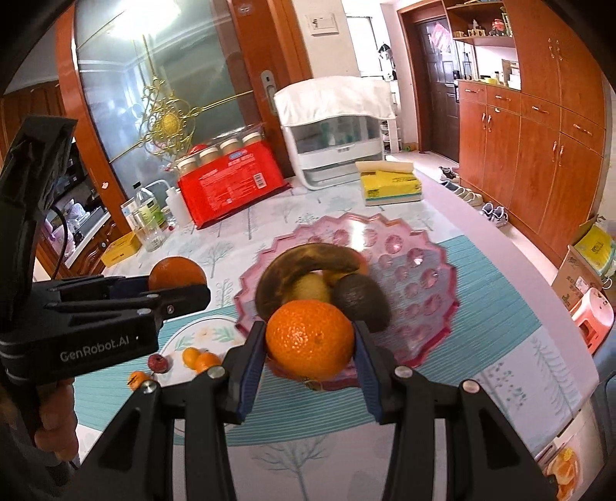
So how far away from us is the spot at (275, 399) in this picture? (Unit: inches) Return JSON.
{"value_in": 9.7}
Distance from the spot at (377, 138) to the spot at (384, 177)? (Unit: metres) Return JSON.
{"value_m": 0.163}
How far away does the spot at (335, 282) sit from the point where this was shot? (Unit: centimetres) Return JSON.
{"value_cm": 27.9}
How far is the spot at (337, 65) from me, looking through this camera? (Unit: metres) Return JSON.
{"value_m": 0.538}
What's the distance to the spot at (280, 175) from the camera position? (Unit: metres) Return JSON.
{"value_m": 0.648}
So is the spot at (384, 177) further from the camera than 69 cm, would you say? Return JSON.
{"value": false}
